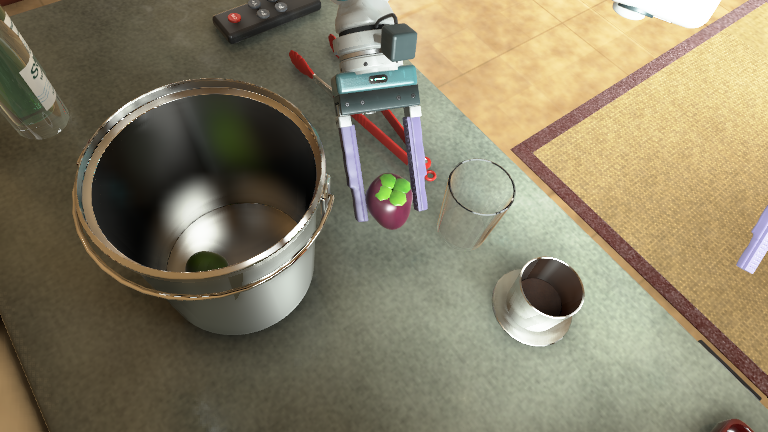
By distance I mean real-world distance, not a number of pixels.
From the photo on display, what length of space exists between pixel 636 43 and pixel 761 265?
1102mm

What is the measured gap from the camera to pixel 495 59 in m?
2.078

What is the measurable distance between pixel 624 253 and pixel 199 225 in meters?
1.496

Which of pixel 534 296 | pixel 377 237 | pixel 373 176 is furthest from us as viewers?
pixel 373 176

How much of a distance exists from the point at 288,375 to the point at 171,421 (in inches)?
4.46

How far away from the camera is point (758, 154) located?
1939 millimetres

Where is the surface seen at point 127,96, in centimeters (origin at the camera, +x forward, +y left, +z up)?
(65.1, 34.0, 15.8)

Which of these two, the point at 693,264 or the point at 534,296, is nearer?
the point at 534,296

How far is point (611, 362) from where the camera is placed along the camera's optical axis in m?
0.530

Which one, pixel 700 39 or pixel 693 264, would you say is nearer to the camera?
pixel 693 264

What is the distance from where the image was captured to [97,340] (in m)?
0.492

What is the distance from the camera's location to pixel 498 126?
189.0cm

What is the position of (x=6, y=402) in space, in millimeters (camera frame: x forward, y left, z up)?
(421, 323, -160)

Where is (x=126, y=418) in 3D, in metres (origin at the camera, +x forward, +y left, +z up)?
(0.459, 0.241, -0.189)

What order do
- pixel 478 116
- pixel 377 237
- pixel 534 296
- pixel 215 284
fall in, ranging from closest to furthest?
1. pixel 215 284
2. pixel 534 296
3. pixel 377 237
4. pixel 478 116

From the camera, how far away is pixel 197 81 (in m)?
0.431

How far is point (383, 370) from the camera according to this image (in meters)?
0.503

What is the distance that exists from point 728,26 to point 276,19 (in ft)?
8.182

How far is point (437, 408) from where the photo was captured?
1.606 feet

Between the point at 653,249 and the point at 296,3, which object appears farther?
the point at 653,249

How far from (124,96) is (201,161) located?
23.8 cm

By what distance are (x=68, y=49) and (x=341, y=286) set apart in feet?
1.700

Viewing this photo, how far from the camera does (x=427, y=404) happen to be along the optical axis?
490 mm
